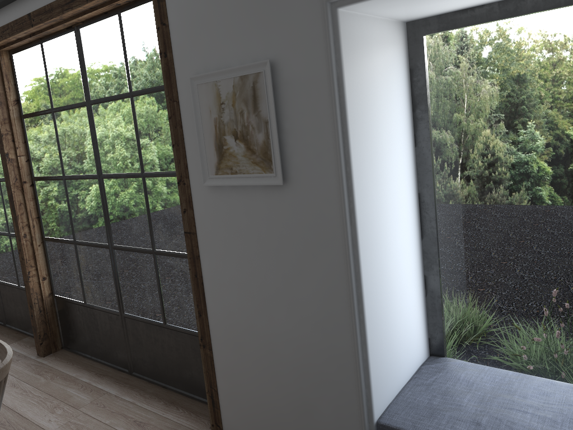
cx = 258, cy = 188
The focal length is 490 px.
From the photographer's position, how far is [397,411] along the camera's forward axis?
6.24 ft

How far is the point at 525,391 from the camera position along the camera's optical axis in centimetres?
191

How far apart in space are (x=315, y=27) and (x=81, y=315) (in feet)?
8.53

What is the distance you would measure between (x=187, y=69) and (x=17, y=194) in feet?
6.37

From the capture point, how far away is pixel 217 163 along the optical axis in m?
2.09

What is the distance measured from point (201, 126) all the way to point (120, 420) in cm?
167

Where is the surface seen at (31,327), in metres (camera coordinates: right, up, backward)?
(-1.80, -1.10, -3.92)

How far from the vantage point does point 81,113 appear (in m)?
2.95

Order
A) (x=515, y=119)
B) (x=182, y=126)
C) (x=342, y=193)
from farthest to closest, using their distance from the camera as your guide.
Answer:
(x=182, y=126) → (x=515, y=119) → (x=342, y=193)

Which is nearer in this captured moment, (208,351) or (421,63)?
(421,63)

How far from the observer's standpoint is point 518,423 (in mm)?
1726

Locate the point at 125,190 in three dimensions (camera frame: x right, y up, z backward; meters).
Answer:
(-0.75, -0.01, -2.81)

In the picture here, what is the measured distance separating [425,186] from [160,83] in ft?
4.47

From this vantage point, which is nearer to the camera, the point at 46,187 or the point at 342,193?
the point at 342,193

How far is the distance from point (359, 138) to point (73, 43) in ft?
6.34

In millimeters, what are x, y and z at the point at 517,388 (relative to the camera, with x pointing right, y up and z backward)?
(1018, -782, -1935)

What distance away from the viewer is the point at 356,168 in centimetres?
175

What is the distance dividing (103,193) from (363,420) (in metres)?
1.91

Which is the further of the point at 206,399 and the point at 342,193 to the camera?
the point at 206,399

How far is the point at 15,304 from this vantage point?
4.02 metres

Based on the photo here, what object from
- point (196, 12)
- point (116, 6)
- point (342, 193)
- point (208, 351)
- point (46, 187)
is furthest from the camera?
point (46, 187)

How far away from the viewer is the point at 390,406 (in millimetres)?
1941

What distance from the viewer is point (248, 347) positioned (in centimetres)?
220
